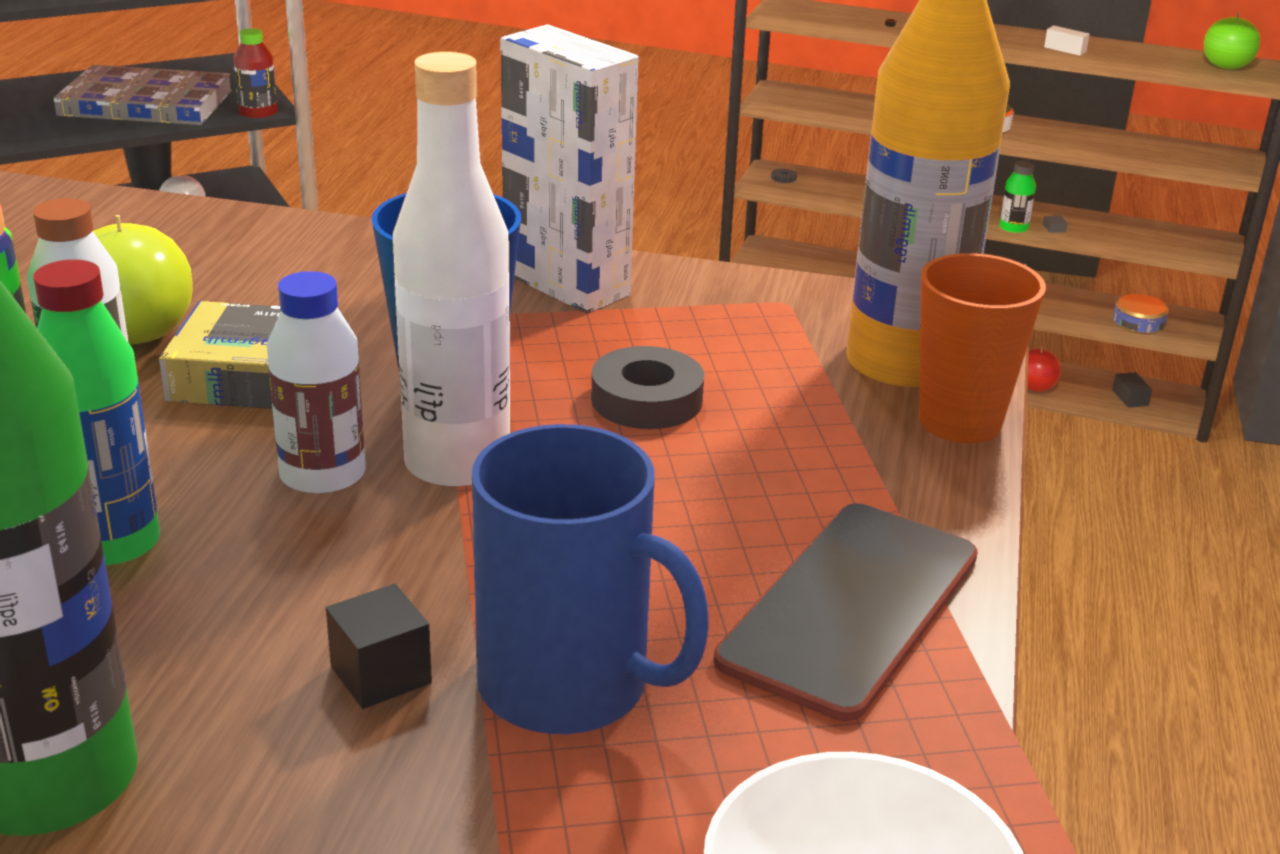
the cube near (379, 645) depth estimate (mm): 719
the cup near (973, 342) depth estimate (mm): 904
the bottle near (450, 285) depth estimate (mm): 826
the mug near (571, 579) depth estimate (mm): 677
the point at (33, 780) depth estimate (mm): 645
